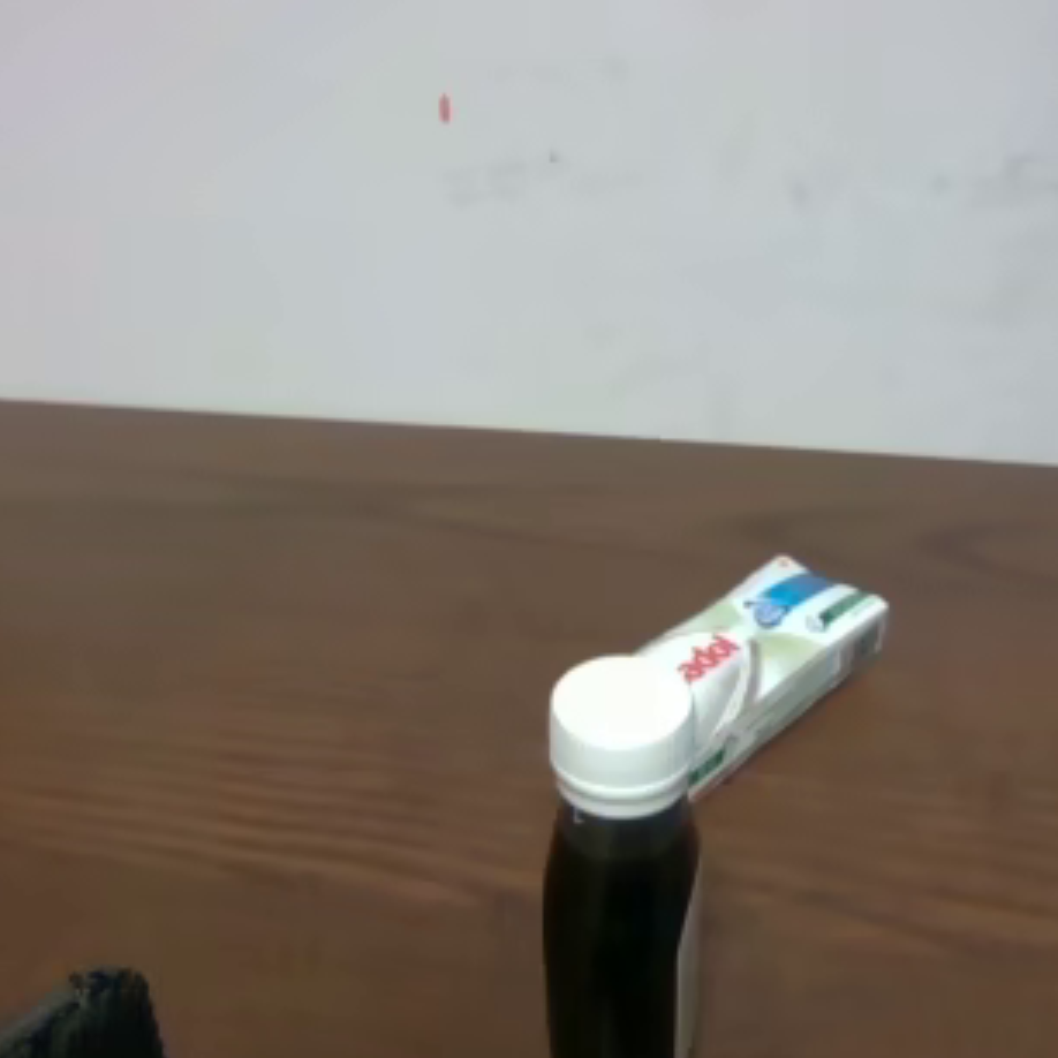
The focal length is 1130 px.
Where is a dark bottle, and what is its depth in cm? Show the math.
Location: (627, 838)
Endpoints: (544, 892), (696, 892)
Size in the image = 696 - 544 = 152 px
Physical size: about 3.4 cm
Depth = focal length * physical size / size in the image = 1130 * 3.4 / 152 = 25.3 cm
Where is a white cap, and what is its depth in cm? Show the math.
Location: (617, 700)
Endpoints: (622, 658), (622, 817)
Size in the image = 817 - 658 = 159 px
Physical size: about 3.3 cm
Depth = focal length * physical size / size in the image = 1130 * 3.3 / 159 = 23.5 cm
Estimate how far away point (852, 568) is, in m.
0.504
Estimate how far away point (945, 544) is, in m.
0.525
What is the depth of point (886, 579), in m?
0.495
